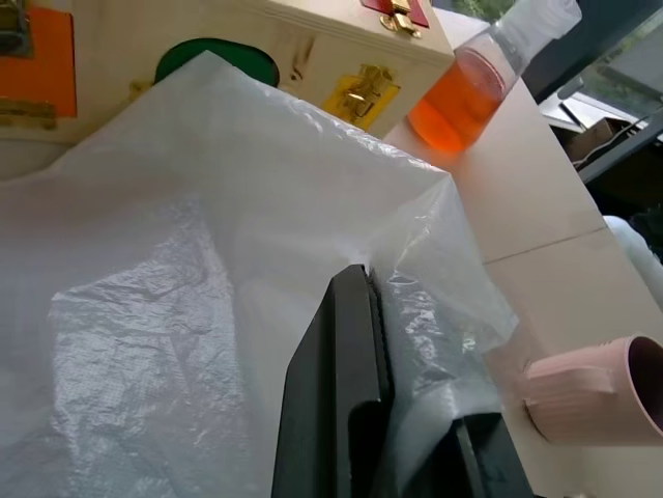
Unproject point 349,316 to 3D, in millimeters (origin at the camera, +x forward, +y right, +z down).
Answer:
(73, 3, 11)

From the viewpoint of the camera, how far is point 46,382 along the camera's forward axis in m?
0.175

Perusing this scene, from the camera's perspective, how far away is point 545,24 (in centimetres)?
33.4

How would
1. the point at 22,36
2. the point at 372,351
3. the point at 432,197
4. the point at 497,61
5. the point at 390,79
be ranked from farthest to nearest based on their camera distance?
the point at 497,61
the point at 390,79
the point at 22,36
the point at 432,197
the point at 372,351

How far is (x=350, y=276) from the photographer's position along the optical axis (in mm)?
87

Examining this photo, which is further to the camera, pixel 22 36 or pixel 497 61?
pixel 497 61

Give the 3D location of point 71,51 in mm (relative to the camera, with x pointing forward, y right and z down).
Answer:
(193, -124, -97)

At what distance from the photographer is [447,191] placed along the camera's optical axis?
0.101m

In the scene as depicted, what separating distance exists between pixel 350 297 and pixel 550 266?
0.422 meters

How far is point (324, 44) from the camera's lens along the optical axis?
0.755 feet

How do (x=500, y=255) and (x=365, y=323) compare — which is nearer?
(x=365, y=323)

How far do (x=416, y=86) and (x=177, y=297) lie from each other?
0.692 feet

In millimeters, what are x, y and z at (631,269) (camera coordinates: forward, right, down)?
(508, 378, 21)

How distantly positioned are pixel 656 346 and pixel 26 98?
1.420ft

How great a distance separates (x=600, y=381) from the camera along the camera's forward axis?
11.06 inches

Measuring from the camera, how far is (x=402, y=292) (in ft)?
0.253

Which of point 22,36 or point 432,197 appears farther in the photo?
point 22,36

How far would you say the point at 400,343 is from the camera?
0.221 feet

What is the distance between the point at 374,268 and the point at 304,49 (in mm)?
184

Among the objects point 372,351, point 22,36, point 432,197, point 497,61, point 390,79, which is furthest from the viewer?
point 497,61

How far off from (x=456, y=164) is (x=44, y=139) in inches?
14.33

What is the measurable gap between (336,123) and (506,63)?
323 millimetres

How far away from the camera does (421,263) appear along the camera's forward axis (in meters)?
0.083
